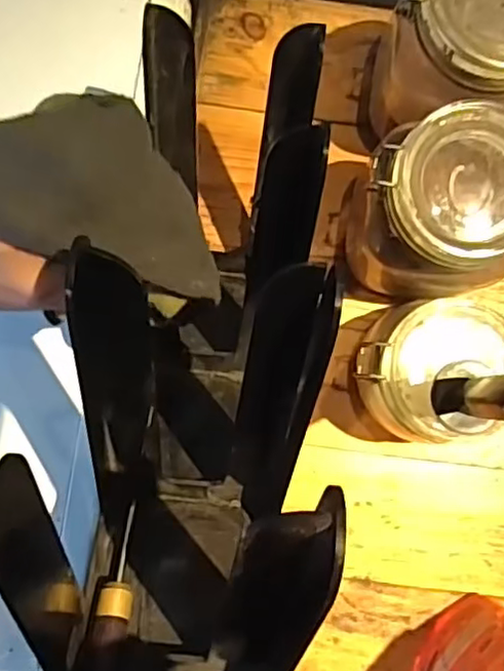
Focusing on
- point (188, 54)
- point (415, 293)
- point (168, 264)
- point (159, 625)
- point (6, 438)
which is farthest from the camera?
point (415, 293)

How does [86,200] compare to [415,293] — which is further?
[415,293]

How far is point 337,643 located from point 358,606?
0.033 meters

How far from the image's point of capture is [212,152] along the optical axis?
54.0 cm

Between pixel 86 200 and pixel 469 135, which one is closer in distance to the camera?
pixel 86 200

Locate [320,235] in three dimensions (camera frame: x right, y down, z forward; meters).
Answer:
(0.056, -0.080, 0.543)

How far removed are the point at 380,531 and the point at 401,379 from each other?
0.159 metres

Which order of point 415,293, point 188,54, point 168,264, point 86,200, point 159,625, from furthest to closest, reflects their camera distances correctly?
point 415,293 → point 188,54 → point 159,625 → point 168,264 → point 86,200

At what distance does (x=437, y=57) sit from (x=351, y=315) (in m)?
0.199

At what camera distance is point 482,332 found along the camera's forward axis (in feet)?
1.424

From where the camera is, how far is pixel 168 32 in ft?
1.249

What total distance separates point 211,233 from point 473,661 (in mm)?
367

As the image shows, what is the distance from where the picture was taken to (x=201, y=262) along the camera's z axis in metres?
0.339

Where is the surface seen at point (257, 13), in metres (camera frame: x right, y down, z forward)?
(0.004, -0.257, 0.548)

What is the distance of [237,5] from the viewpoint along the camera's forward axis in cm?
54.8

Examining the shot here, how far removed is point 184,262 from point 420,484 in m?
0.301

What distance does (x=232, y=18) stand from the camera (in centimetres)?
54.7

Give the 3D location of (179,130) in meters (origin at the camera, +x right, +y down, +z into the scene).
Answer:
(-0.046, -0.129, 0.428)

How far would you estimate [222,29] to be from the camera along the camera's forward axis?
54.5 centimetres

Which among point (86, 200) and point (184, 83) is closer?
point (86, 200)

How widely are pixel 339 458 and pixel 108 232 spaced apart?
0.301 m

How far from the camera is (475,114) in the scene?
15.58 inches

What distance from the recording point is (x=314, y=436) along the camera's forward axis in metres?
0.527
